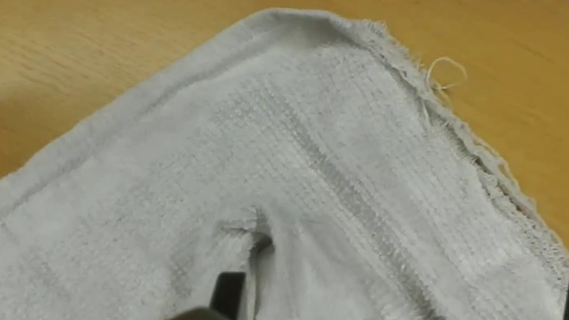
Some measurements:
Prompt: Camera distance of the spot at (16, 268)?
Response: Approx. 301 mm.

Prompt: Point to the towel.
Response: (116, 191)

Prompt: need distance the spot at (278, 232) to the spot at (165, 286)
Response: Approx. 65 mm.

